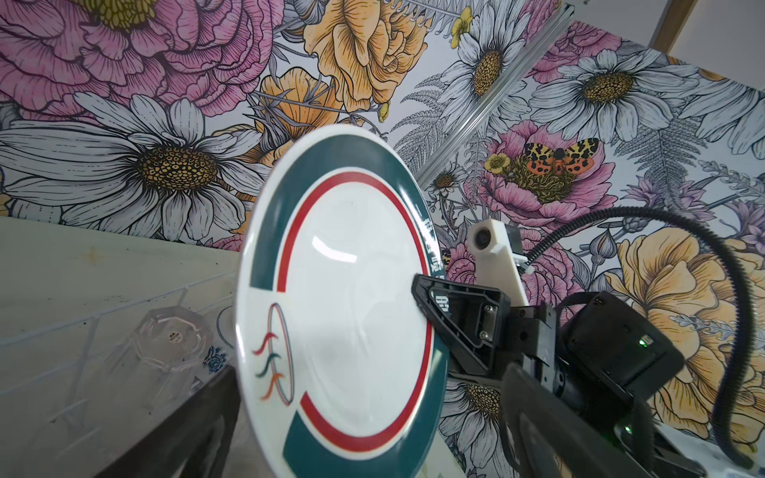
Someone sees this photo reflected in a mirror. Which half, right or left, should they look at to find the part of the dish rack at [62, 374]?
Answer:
right
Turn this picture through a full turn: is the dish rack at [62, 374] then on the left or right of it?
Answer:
left
